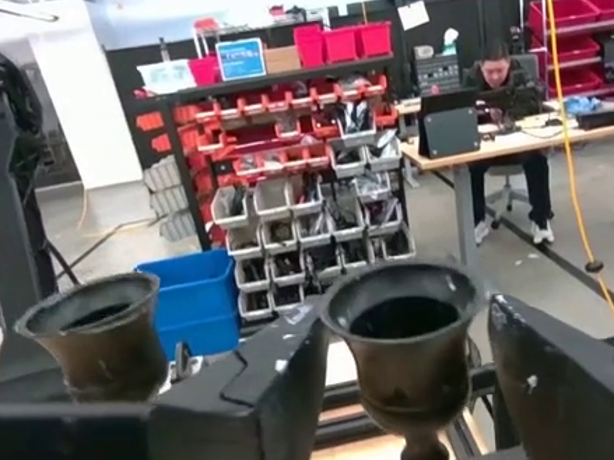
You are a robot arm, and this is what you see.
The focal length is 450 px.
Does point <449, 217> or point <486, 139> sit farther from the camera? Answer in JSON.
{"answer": "point <449, 217>"}

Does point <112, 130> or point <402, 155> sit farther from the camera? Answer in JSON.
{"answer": "point <112, 130>"}

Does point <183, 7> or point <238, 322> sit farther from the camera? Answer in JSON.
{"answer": "point <183, 7>"}

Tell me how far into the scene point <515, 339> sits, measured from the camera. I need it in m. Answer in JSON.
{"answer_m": 0.09}

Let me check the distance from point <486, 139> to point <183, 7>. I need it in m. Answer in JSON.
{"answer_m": 4.03}

